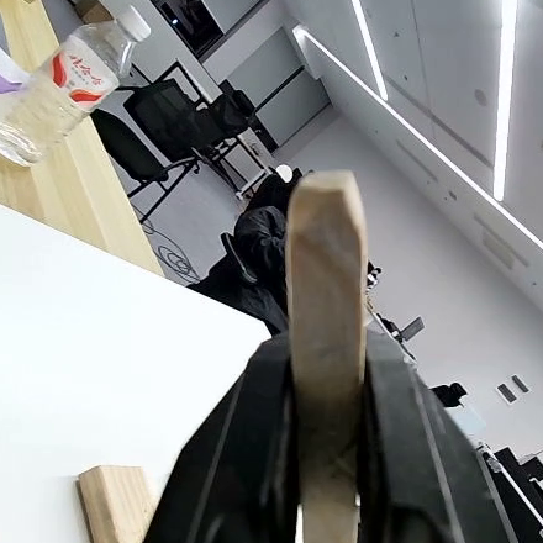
Prompt: How long is the bottle at (63, 90), measured along its longest visible side? Reply in plain English.
Response: around 22.7 cm

